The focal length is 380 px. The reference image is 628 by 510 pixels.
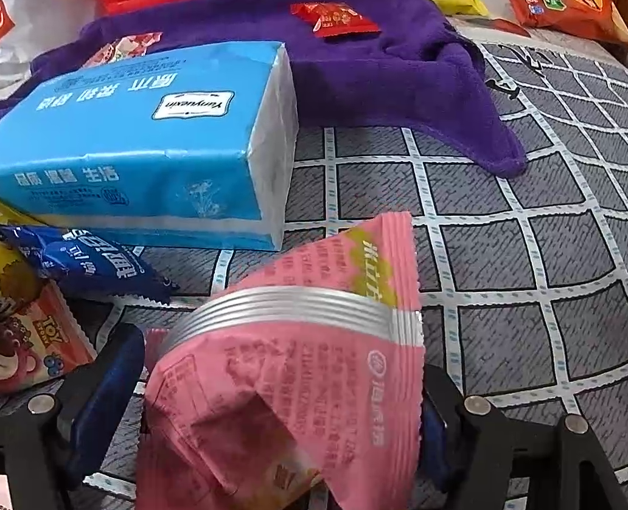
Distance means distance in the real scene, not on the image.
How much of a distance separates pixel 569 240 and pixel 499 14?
369 mm

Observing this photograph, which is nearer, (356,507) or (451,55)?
(356,507)

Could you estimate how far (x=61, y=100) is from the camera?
0.13 m

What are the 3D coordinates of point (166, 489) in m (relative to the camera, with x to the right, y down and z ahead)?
(-0.035, 0.061, 0.076)

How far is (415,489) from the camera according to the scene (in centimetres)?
9.0

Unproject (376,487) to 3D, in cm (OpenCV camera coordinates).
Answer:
(1.5, 4.9, 6.8)

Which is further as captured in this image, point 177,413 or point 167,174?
point 167,174

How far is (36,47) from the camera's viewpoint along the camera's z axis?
0.31 meters

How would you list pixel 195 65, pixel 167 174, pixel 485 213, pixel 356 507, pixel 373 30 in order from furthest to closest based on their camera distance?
pixel 373 30 > pixel 485 213 > pixel 195 65 > pixel 167 174 > pixel 356 507

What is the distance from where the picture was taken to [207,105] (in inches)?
4.55

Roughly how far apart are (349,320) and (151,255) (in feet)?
0.33

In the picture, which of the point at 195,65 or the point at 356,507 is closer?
the point at 356,507

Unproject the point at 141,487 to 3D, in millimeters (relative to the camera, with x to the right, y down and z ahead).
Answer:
(-42, 61, 76)

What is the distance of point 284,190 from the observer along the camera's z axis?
15.7 cm

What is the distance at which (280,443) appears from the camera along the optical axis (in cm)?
8.1

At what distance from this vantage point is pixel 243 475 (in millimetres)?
81

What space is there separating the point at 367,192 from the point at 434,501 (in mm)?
126

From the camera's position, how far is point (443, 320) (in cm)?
12.5

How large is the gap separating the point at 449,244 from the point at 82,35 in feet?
1.31

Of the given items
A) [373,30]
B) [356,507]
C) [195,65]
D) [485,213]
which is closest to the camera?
[356,507]

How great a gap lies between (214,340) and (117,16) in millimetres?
410

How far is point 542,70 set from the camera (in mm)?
229

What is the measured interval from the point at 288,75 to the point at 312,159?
0.142 ft
